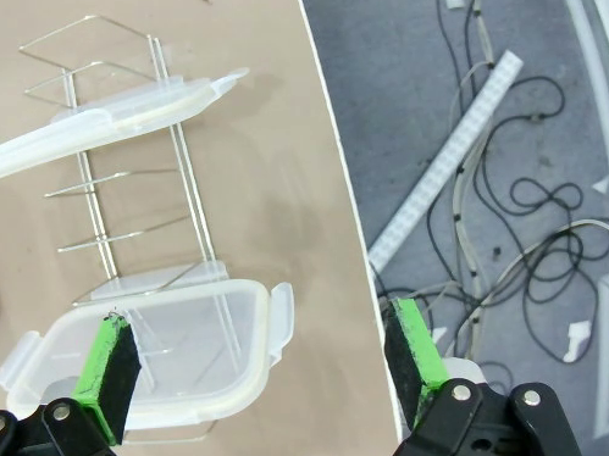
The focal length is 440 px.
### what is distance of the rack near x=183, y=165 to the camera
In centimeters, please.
about 34.8 cm

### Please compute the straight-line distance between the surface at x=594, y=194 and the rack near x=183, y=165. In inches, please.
about 52.9 in

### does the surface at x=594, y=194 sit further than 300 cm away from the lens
no

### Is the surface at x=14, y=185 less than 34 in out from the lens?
yes

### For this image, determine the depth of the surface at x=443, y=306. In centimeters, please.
about 129.2 cm

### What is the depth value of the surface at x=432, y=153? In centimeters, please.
about 122.1 cm

